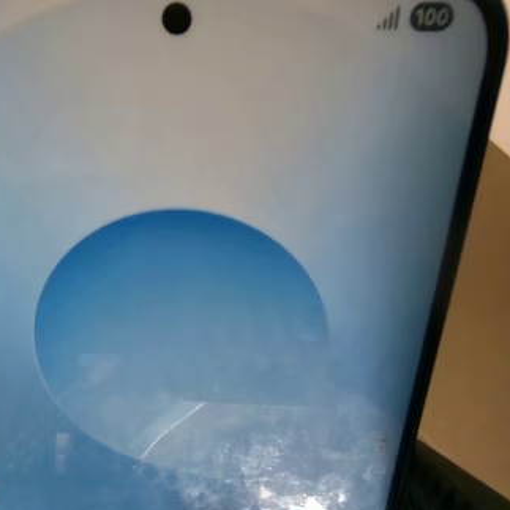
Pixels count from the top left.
[request] Is the fingertip distance to the phone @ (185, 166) shorter than 39 millimetres?
[reply] no
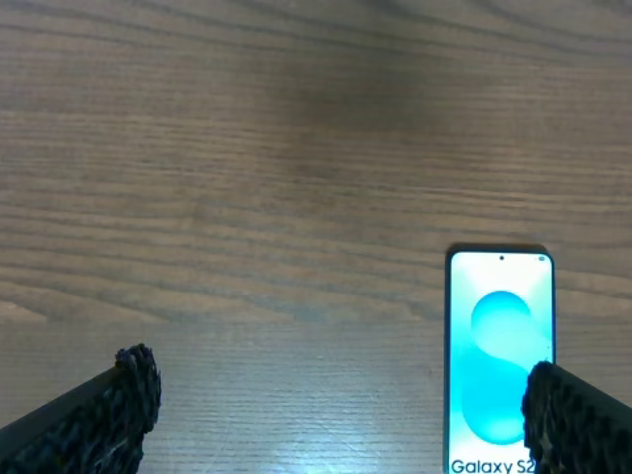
[request] Is the fingertip distance to the phone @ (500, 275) shorter than 300 millimetres?
[reply] yes
